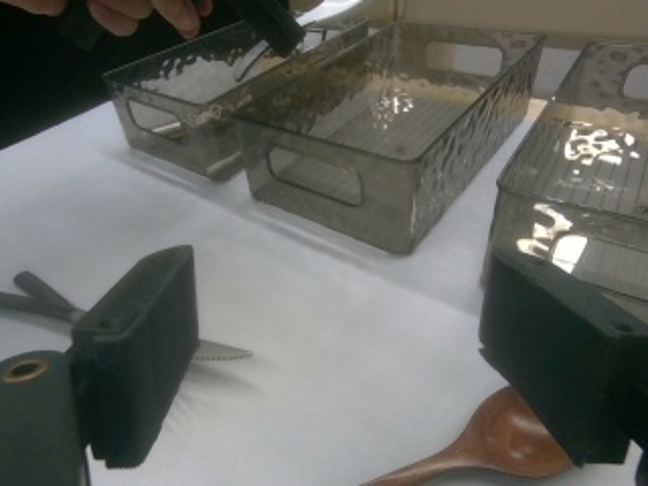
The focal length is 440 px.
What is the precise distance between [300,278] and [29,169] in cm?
34.2

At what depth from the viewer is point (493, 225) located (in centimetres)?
25.1

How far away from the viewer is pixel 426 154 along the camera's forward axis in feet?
0.875

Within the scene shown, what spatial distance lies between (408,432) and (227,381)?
0.100 metres

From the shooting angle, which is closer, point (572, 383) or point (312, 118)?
point (572, 383)

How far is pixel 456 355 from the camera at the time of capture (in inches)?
9.81

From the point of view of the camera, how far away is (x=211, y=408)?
9.15 inches

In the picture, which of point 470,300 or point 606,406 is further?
point 470,300

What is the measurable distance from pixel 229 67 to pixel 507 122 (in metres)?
0.335

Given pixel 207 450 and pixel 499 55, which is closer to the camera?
pixel 207 450

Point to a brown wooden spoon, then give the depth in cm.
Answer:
(487, 448), 19.8 cm

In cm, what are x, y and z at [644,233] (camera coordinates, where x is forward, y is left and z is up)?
(20.6, -14.4, 0.4)

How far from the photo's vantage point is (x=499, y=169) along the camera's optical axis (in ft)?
1.260

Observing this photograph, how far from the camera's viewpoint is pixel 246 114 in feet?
1.113

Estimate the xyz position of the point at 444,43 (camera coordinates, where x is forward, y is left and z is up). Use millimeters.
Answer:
(460, -124, 206)

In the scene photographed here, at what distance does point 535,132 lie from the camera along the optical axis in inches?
11.20

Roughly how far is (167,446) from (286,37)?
258 mm

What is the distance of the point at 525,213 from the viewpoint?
234 mm
